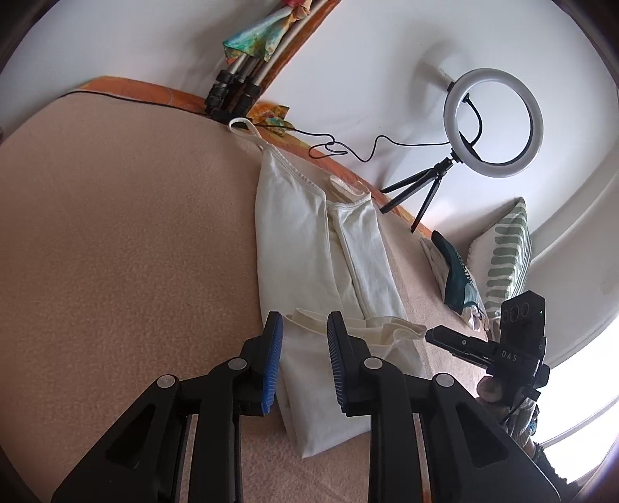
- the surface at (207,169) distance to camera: 9.1 inches
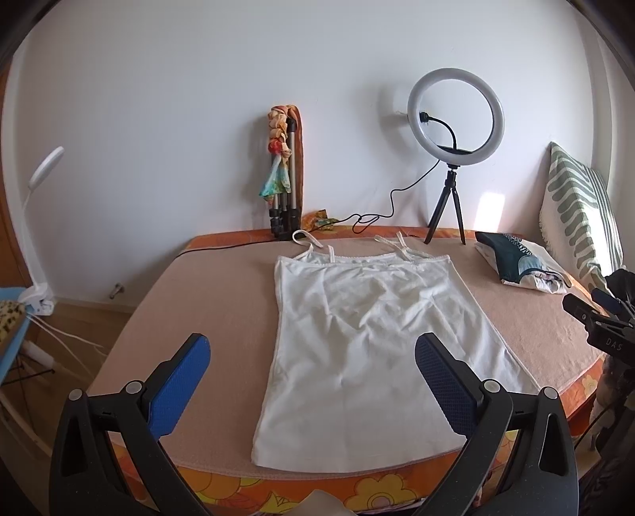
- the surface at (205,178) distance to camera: 23.4 inches
